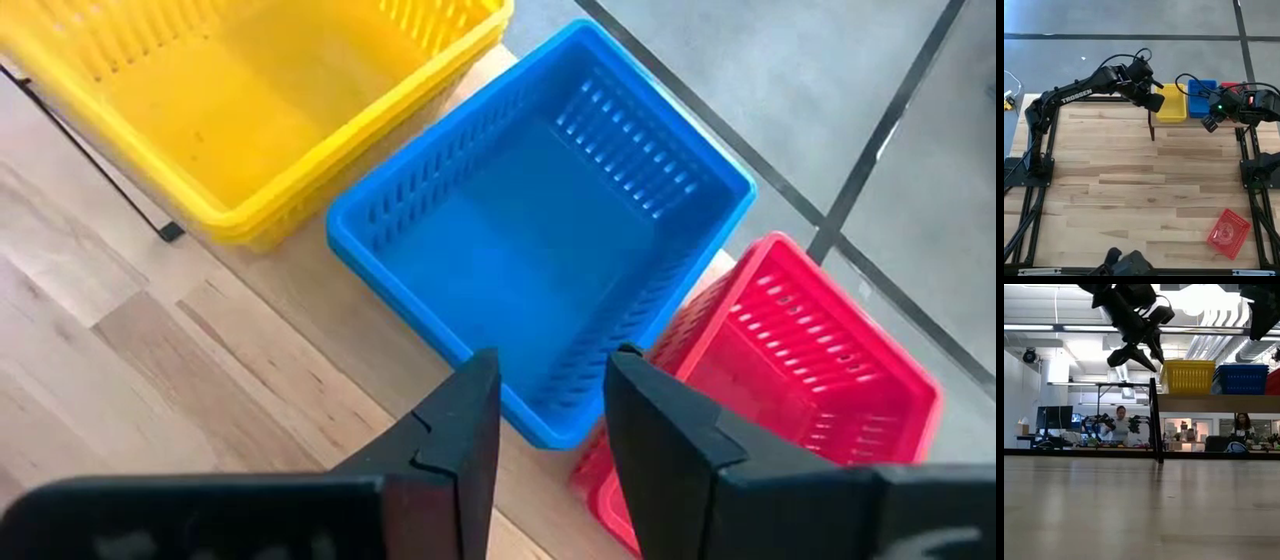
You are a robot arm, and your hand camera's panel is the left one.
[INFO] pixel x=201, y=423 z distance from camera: 0.32 meters
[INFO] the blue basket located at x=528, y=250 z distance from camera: 0.25 meters
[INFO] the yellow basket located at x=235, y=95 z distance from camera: 0.24 meters
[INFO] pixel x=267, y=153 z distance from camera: 0.24 meters
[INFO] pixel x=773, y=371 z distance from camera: 0.28 meters
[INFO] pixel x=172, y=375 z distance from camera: 0.33 meters
